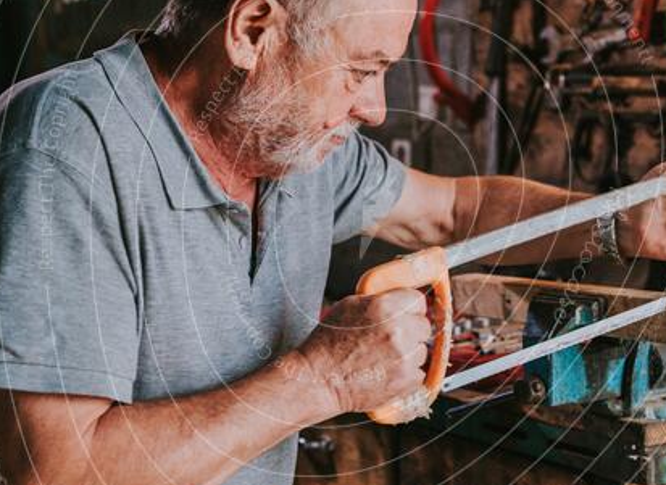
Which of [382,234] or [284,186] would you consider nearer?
[284,186]

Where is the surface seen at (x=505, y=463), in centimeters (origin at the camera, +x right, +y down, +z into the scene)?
(26, 33, 159)

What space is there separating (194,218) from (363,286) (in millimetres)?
222

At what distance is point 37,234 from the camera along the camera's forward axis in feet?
3.50

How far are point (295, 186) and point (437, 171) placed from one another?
3.95ft

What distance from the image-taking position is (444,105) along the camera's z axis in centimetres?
254

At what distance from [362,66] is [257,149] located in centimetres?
16

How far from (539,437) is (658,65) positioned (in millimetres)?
857

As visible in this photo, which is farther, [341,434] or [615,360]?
[341,434]

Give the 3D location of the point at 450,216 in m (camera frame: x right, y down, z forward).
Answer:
(0.19, -0.04, 1.70)

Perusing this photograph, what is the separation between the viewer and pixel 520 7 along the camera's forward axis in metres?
2.33

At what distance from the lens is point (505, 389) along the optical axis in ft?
5.29

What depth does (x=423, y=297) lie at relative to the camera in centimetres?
117

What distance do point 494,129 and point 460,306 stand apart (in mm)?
818

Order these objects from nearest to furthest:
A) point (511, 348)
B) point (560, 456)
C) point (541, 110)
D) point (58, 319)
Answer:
point (58, 319), point (560, 456), point (511, 348), point (541, 110)

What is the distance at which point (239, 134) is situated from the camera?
1.28 meters

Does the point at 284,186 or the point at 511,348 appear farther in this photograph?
the point at 511,348

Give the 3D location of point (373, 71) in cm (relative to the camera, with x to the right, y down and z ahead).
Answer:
(5, -20, 127)

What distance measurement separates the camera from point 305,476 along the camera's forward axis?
195cm

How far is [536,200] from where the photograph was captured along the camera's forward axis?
5.40 feet

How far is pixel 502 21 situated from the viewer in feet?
7.78

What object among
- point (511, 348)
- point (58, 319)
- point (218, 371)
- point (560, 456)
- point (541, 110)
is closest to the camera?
point (58, 319)

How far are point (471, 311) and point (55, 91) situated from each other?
2.92 ft
